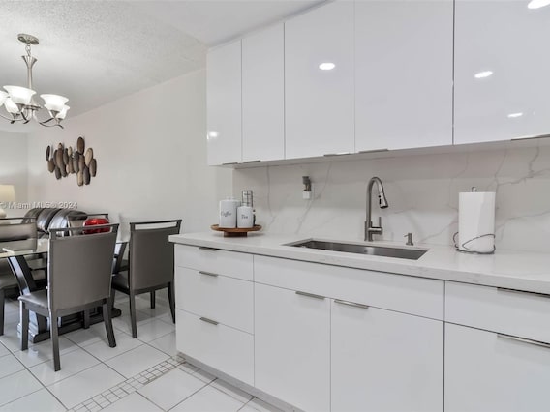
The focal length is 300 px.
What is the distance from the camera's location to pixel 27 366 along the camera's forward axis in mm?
1997

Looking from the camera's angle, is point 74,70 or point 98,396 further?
point 74,70

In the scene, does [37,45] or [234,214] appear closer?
[234,214]

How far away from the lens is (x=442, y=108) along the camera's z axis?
1417 mm

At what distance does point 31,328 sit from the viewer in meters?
2.39

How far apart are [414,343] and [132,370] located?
1807 mm

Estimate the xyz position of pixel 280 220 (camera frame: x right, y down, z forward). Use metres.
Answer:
(0.04, 0.11, 2.32)

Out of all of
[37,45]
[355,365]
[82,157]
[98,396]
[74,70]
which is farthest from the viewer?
[82,157]

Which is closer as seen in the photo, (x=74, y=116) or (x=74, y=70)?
(x=74, y=70)

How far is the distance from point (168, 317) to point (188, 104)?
2.15 metres

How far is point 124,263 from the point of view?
3.04 meters

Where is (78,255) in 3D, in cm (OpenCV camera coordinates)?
(-139, 35, 204)

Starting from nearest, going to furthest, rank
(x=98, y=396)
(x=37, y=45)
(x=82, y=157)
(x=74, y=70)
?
(x=98, y=396) → (x=37, y=45) → (x=74, y=70) → (x=82, y=157)

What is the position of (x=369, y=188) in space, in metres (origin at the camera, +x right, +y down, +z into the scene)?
(0.56, -0.11, 1.80)

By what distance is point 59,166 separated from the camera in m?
4.78

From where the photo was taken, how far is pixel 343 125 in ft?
5.52

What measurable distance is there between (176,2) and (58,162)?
14.2 ft

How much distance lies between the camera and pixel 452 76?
139cm

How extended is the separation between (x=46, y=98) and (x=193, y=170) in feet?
4.74

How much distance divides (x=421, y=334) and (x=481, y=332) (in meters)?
0.20

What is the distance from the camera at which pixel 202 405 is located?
1.65m

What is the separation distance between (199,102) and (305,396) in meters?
2.60

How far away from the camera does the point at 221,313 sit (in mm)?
1808
